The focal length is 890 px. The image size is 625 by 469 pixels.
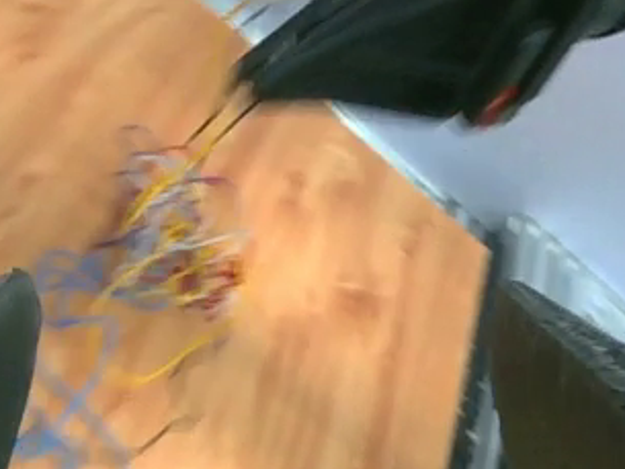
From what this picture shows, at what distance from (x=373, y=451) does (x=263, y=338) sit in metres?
0.113

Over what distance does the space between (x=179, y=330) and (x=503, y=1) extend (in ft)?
1.127

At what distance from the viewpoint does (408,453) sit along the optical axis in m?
0.657

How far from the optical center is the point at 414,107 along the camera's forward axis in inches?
12.98

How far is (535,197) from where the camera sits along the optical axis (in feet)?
2.949

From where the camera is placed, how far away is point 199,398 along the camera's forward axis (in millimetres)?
559

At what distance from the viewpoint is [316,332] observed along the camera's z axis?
650mm

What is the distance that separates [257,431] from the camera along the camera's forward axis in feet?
1.893

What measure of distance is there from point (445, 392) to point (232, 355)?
0.205 m

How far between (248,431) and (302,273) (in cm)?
14.0

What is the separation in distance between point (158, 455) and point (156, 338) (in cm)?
7.3

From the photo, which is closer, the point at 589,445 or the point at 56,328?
the point at 589,445

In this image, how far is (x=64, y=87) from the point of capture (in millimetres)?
596

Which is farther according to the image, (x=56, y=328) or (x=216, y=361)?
(x=216, y=361)

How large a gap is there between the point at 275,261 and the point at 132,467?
0.201 metres

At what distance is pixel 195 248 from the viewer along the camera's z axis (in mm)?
603

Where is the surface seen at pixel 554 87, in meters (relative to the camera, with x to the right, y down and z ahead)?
(0.217, -0.134, 0.809)

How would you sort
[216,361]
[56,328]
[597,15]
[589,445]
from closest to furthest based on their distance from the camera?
[589,445], [597,15], [56,328], [216,361]

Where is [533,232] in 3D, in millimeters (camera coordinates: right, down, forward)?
(221, -3, 904)

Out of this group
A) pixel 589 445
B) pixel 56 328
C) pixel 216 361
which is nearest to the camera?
pixel 589 445

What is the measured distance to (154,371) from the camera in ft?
1.789

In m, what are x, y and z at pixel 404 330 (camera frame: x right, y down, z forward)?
(0.072, 0.076, 0.714)
